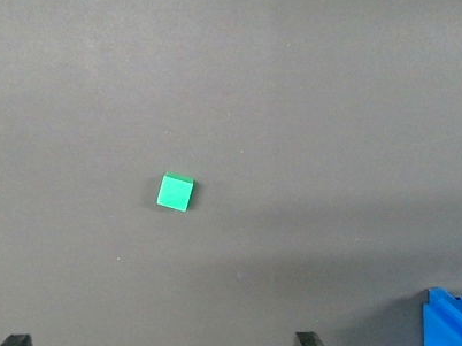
Operator: Determine whether the green cube is wider than 6.2 cm. Write 1 for yes and 0 for no.
Robot: 0
Operator: camera to the green cube distance pls
Robot: About 53.3 cm.
